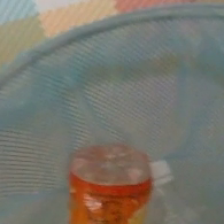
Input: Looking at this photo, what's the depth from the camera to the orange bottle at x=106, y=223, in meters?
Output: Estimated at 0.332 m.
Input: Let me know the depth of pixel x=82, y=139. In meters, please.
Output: Somewhere near 0.323 m.
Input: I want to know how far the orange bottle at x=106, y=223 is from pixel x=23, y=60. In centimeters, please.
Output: I get 13.2 cm.
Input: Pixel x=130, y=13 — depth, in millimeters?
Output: Roughly 306 mm.
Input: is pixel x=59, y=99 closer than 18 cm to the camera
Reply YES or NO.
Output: NO
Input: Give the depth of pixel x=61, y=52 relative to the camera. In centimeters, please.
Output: That's 29.6 cm.
